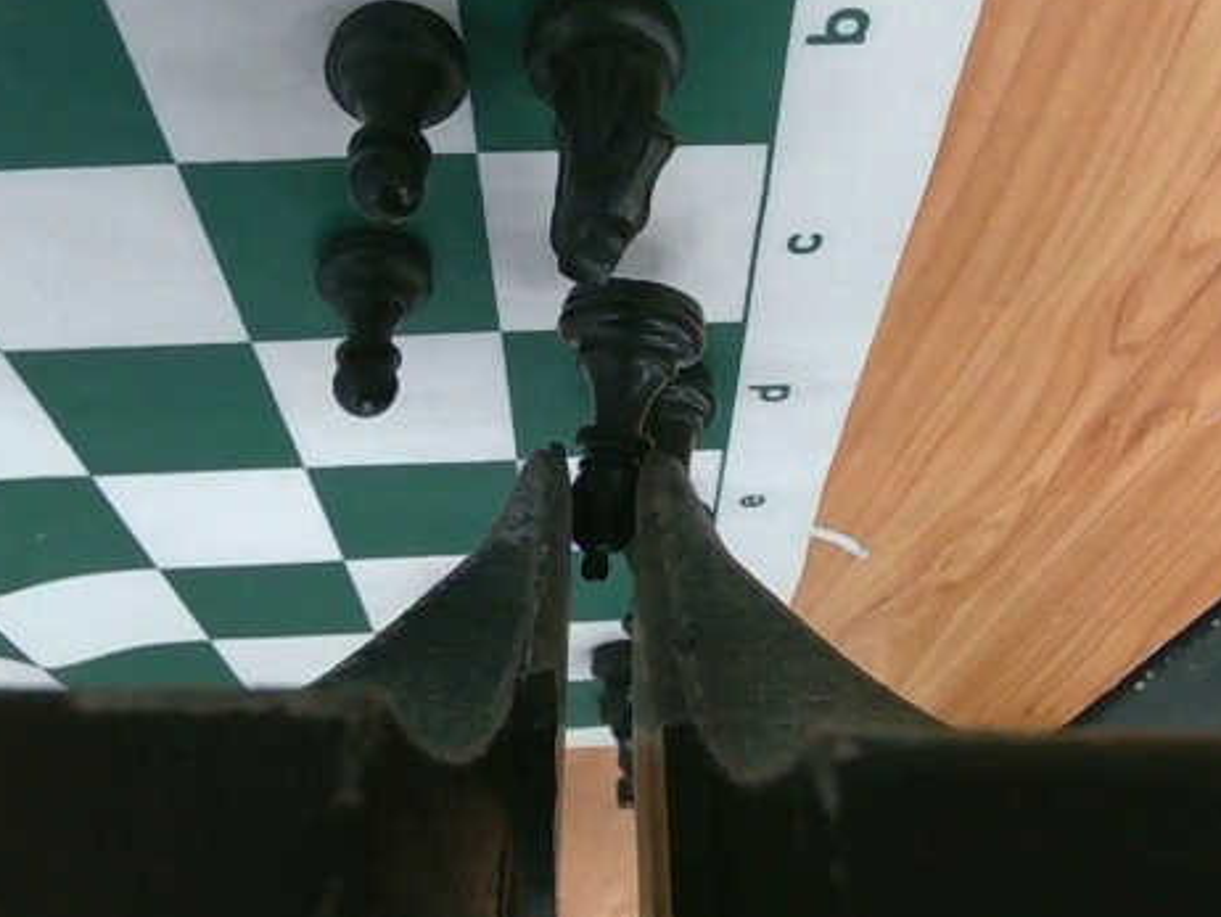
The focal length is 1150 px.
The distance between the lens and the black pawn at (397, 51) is 12.2 cm.
